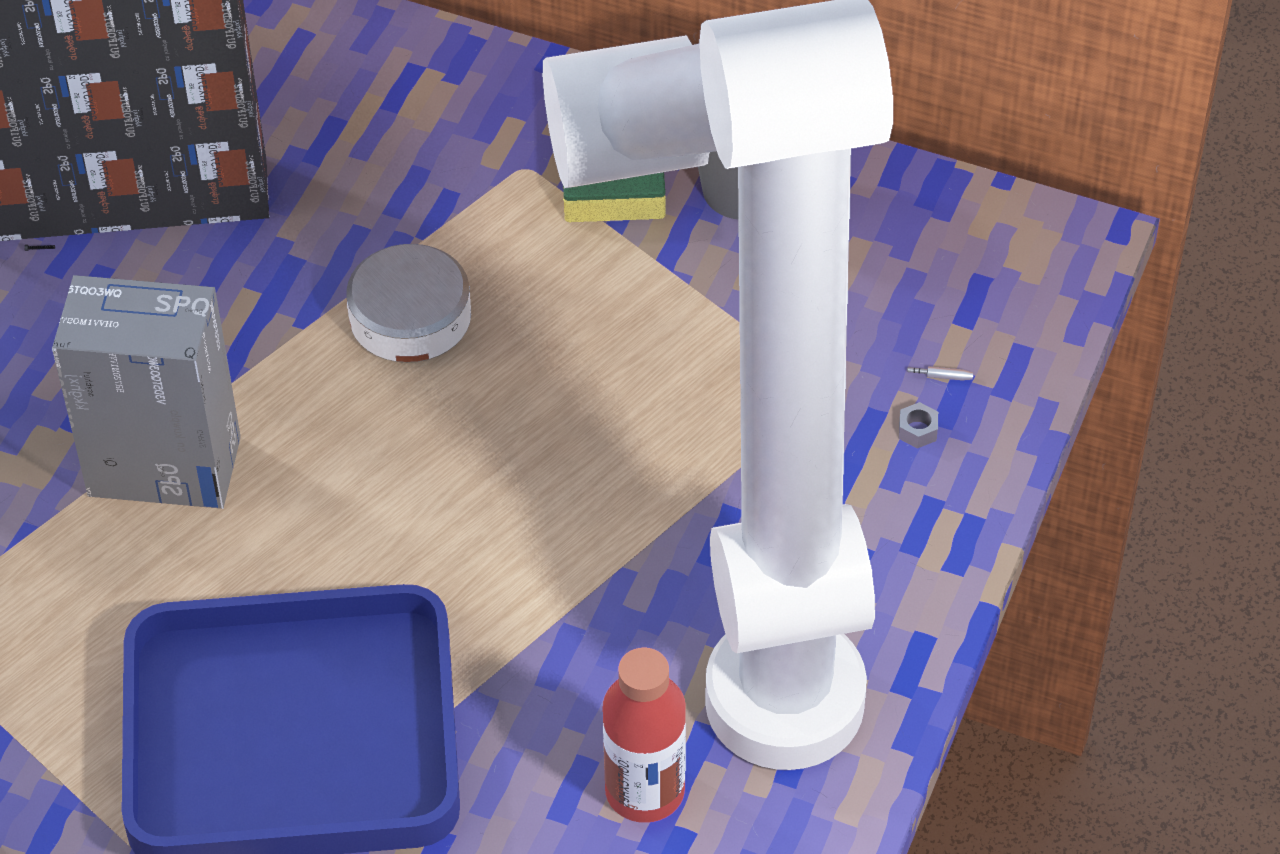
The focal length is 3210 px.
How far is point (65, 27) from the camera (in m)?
2.128
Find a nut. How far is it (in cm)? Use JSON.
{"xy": [922, 416], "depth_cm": 217.7}
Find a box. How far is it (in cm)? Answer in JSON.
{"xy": [148, 391], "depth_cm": 204.7}
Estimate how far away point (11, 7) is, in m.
2.108
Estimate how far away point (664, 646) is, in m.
2.073
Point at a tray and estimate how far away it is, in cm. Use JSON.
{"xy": [290, 724], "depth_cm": 203.5}
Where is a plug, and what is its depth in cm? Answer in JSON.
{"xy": [943, 373], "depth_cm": 220.0}
